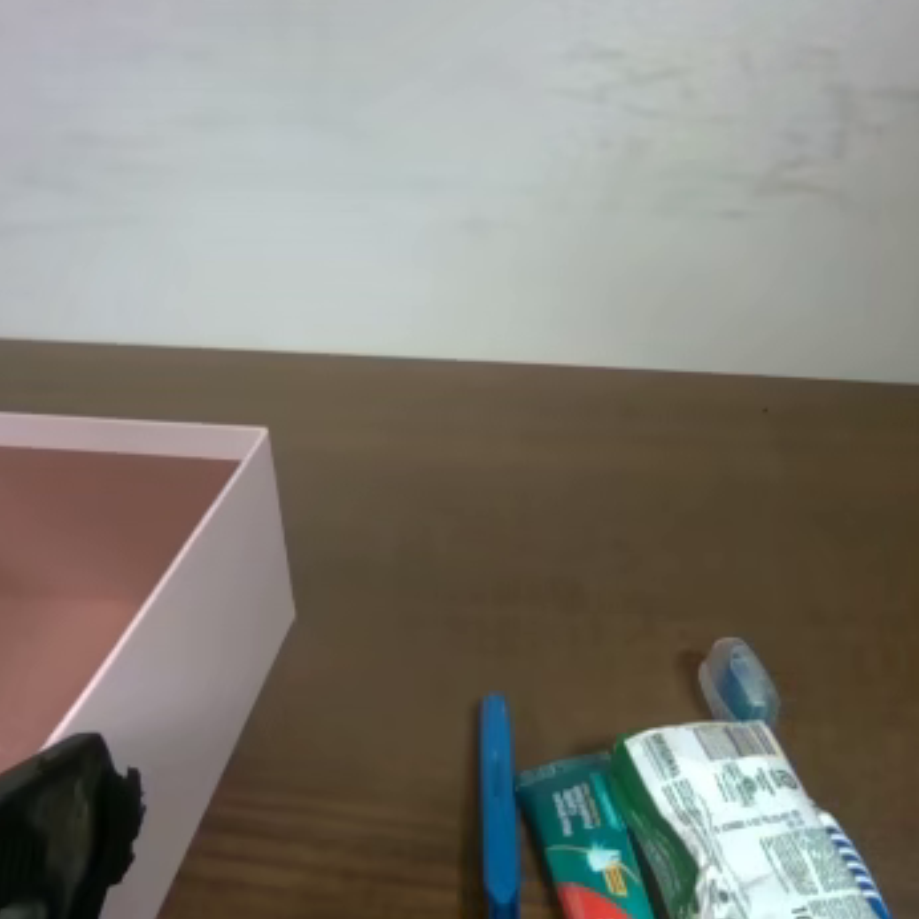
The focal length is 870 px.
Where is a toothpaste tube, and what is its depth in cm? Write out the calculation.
Position in the image: (575, 822)
Edges: (551, 870), (630, 846)
Apparent span = √((630 − 551)² + (870 − 846)²) = 83 px
Actual span ≈ 2.5 cm
Depth = focal length × actual span / apparent span = 870 × 2.5 / 83 = 26.2 cm
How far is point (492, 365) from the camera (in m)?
0.626
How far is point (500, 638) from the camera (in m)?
0.368
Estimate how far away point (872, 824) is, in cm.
28.9
